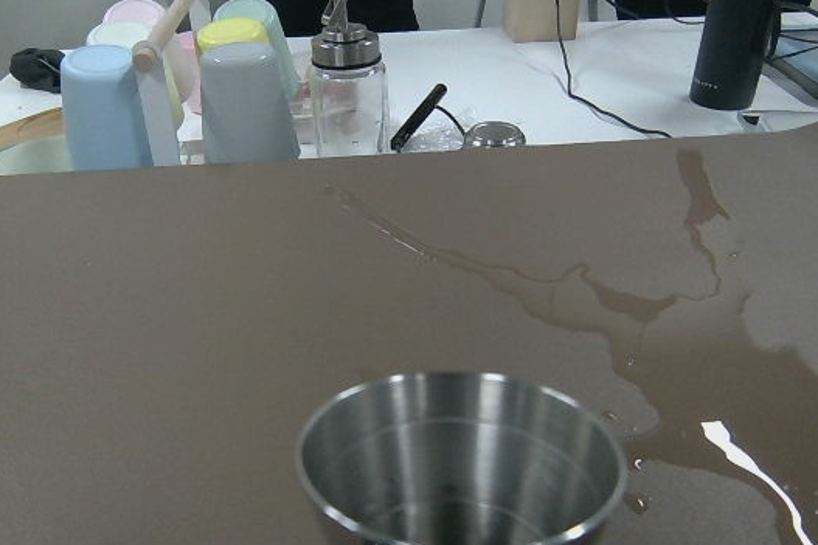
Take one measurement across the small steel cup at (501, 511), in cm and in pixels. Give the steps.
Actual span ≈ 6.8 cm
Edges: (320, 511), (610, 511)
Span in pixels = 610 - 320 = 290 px
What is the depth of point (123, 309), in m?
0.362
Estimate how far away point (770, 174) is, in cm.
46.5
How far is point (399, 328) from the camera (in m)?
0.344
